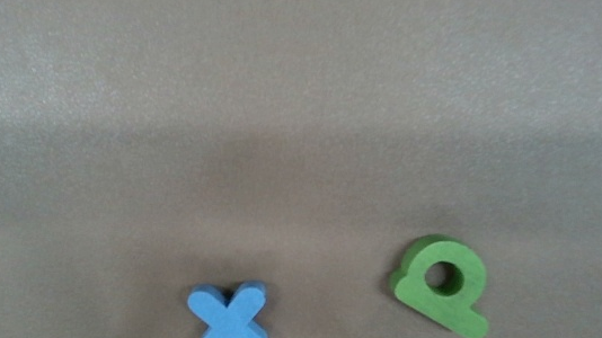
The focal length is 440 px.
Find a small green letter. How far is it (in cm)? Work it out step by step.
Position in the image: (449, 302)
Edge pixels: (431, 317), (470, 249)
Span in pixels = √((470 − 431)² + (317 − 249)²) = 78 px
True span ≈ 2.4 cm
Depth = focal length × true span ÷ span in pixels = 440 × 2.4 ÷ 78 = 13.5 cm
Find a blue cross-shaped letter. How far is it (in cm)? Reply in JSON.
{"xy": [232, 327], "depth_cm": 13.7}
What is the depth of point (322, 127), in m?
0.130
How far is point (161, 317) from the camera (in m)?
0.145
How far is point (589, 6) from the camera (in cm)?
12.0
